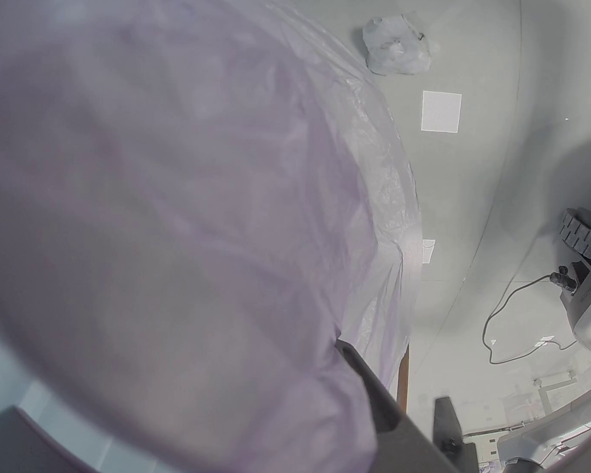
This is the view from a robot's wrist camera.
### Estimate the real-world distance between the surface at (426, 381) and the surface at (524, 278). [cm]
Looks like 68.9 cm.

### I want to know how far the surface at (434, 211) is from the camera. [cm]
It's 38.9 cm away.

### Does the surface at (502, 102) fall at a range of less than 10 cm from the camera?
no

